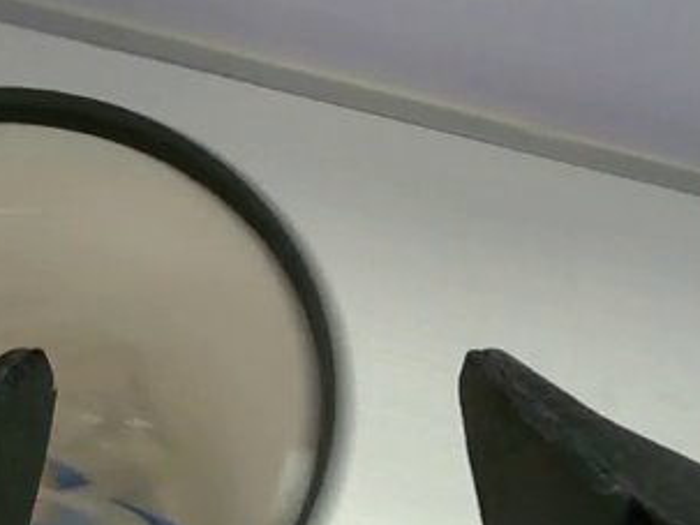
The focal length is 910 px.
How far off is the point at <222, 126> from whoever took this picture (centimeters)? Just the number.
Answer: 62.9
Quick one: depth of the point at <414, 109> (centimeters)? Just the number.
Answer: 69.1
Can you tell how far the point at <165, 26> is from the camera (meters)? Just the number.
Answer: 0.659
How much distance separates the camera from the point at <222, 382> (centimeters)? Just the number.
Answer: 30.6
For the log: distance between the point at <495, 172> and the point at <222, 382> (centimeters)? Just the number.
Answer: 41.6
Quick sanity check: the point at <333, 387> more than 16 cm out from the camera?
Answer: yes
